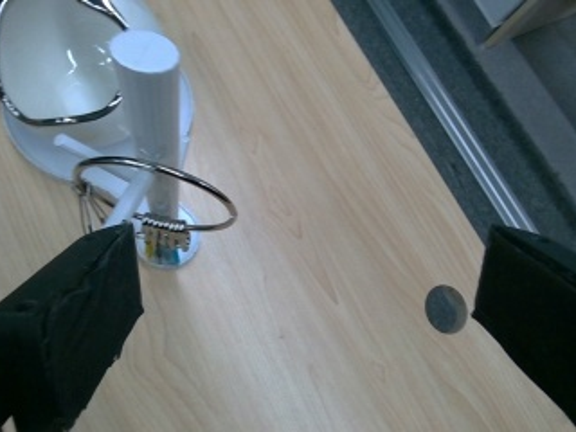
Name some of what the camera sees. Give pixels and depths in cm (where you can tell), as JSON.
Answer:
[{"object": "white post", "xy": [150, 99], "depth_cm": 12.4}, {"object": "silver bangle", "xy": [153, 193]}]

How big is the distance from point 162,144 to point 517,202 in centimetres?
136.4

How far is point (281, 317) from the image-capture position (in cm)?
36.0

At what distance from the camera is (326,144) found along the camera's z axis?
0.425 m

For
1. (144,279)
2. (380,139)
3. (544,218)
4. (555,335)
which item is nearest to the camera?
(555,335)

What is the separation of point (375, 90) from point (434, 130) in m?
0.904

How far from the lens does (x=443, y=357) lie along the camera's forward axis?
1.284 feet

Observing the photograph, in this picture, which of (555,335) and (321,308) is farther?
(321,308)

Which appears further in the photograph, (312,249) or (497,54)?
(497,54)

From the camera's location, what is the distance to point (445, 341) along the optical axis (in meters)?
0.397

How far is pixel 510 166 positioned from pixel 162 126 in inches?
55.89

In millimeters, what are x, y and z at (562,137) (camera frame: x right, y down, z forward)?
(979, -280, 1422)

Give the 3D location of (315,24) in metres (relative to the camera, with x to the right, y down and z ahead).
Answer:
(0.033, -0.230, 0.469)

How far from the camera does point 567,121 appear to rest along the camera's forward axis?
145.2 centimetres

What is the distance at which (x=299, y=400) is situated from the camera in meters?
0.344

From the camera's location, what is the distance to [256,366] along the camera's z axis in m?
0.342

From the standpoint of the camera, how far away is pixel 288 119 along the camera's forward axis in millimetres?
421

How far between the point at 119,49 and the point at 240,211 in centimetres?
26.8
